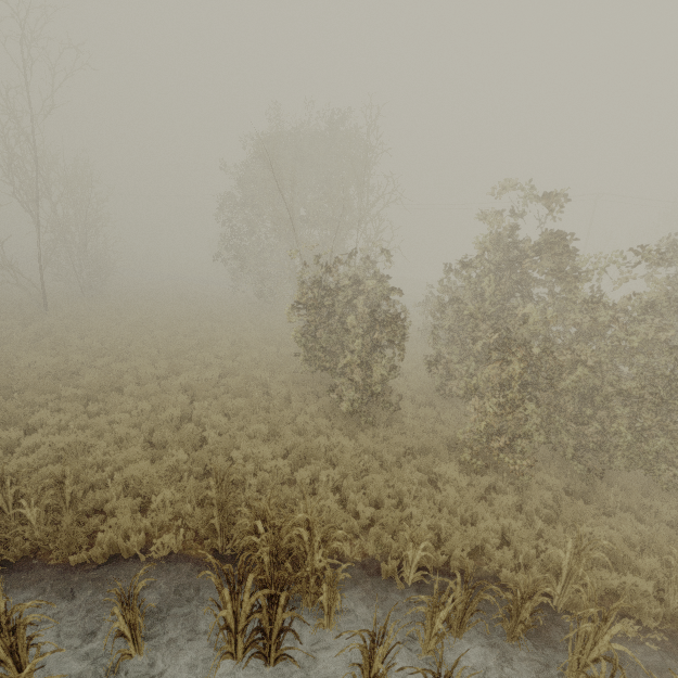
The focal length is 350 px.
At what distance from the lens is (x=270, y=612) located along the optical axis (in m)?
4.24

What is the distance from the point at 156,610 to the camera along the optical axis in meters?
5.18

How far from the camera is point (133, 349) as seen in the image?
15604 mm

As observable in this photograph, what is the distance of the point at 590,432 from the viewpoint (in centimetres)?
817

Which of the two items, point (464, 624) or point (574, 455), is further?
point (574, 455)

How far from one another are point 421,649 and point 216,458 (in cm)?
539

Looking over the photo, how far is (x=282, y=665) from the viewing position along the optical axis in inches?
184

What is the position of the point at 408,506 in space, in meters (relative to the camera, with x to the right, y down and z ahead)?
(1.49, 3.59, 7.45)

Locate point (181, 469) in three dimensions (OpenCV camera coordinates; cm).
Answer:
(-356, 294, 779)

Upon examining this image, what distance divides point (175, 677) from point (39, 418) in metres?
7.87

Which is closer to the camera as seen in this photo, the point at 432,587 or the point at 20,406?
the point at 432,587

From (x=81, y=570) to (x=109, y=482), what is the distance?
5.82 feet

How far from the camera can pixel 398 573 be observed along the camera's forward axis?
603cm

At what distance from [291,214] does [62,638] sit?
48.4ft

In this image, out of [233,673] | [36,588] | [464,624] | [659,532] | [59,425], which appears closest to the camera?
[233,673]

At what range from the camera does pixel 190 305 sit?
2527 centimetres

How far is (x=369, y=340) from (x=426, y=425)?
3.25 m

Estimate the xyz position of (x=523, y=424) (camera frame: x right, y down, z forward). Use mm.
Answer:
(4131, 1926, 7810)

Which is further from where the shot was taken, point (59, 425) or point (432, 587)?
point (59, 425)

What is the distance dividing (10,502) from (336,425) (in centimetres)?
700

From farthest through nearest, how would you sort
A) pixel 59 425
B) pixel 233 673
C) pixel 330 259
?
pixel 330 259 → pixel 59 425 → pixel 233 673
